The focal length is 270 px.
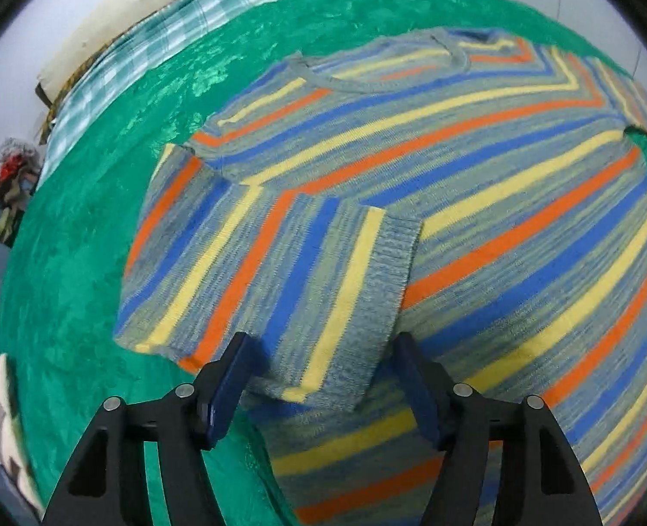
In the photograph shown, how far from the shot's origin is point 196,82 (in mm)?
276

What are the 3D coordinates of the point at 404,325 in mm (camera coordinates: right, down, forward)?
(34, 26, 106)

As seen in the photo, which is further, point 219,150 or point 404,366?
point 219,150

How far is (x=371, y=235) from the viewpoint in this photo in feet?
0.392

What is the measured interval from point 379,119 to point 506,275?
118mm

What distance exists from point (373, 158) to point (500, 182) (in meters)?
0.071

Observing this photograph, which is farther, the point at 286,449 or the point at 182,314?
the point at 182,314

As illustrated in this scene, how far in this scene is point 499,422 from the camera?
0.181 feet

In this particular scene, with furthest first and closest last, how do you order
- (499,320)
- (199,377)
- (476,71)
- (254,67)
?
1. (254,67)
2. (476,71)
3. (499,320)
4. (199,377)

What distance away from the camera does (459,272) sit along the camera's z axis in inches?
4.12

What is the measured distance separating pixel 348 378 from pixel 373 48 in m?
0.267

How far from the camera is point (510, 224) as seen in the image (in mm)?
104

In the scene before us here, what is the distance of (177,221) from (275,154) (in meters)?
0.073

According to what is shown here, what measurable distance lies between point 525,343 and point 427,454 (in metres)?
0.064

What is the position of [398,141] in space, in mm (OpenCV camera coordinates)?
(43, -71, 138)

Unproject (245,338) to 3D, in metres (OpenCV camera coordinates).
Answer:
(-0.031, 0.029, 0.098)

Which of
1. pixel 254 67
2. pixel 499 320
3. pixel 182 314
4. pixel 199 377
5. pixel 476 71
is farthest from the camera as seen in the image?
pixel 254 67

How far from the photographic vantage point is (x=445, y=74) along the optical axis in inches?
6.06

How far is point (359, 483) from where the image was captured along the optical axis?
8.6cm

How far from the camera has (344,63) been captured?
184mm

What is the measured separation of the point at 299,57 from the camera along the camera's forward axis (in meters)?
0.201

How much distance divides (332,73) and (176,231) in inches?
6.84

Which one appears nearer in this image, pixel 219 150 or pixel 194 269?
pixel 194 269
